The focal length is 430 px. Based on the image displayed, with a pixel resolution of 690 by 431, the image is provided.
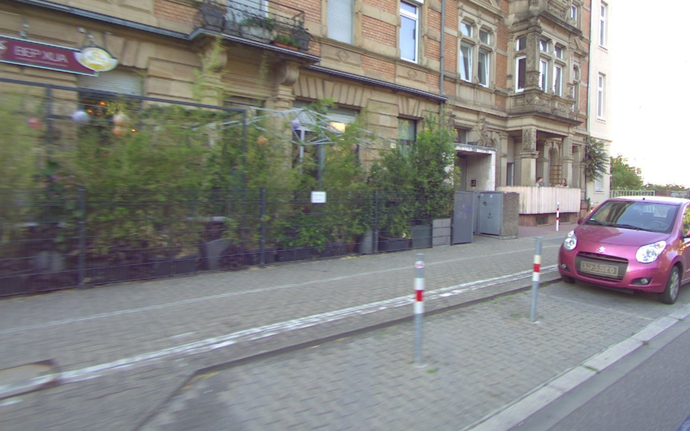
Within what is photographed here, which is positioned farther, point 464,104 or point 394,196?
point 464,104

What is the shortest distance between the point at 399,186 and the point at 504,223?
412 cm

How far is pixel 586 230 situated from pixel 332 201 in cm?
435

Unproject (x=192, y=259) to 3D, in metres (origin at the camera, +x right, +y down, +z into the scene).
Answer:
(-2.68, 0.73, 7.77)

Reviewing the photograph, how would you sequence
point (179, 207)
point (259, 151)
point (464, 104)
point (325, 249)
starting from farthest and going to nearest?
point (464, 104) > point (325, 249) > point (259, 151) > point (179, 207)

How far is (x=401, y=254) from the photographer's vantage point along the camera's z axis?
28.5ft

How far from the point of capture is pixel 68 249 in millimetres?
5730

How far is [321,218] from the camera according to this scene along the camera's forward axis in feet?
26.4

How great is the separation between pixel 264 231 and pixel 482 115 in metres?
11.4

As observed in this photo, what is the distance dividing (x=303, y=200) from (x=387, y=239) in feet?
6.44

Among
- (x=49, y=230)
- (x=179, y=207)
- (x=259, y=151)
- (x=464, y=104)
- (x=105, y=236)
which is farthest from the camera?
(x=464, y=104)

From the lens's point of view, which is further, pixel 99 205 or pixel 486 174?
pixel 486 174

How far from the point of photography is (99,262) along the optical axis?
585 cm

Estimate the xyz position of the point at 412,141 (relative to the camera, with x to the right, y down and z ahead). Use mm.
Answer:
(1597, -1676, 10031)

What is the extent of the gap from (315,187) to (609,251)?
5.45 m

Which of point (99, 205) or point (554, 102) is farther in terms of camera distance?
point (554, 102)

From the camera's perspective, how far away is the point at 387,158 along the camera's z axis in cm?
932

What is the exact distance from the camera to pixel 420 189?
379 inches

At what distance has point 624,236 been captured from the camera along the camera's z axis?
6.13m

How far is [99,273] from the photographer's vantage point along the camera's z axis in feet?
19.3

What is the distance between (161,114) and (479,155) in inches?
486

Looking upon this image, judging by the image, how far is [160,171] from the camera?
6485 millimetres

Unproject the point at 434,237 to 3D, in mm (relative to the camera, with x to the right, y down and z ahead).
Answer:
(2070, 499, 9893)
